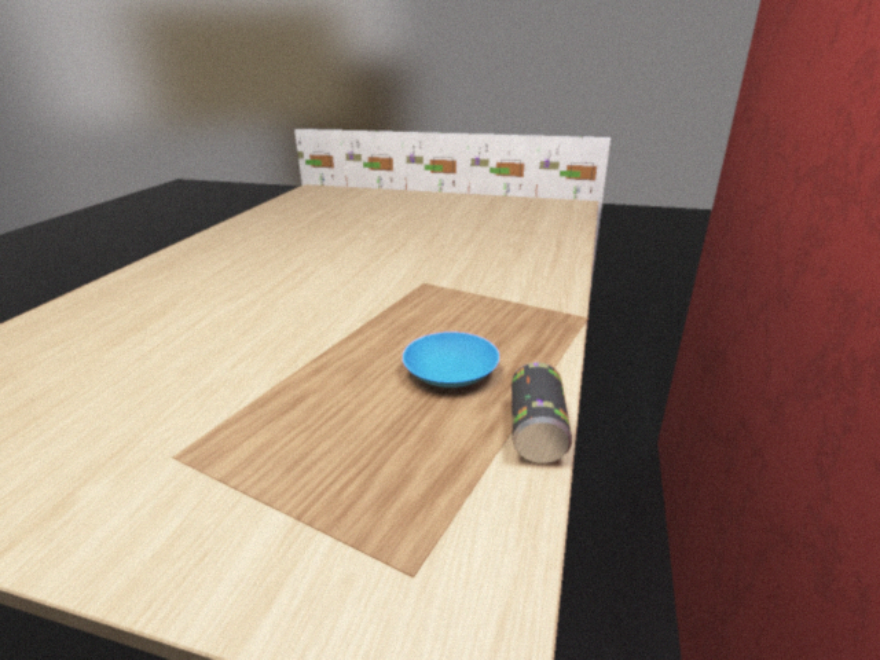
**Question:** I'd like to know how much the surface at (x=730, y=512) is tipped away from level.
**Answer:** About 90 degrees

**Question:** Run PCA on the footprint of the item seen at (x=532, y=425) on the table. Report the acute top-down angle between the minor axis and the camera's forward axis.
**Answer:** About 84 degrees

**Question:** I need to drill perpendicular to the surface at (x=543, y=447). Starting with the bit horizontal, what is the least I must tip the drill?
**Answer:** About 0 degrees

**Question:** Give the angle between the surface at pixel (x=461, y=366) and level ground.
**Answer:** About 1 degree

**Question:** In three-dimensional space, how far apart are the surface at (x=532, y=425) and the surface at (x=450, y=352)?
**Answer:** About 10 inches

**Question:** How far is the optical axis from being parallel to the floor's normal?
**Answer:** About 62 degrees

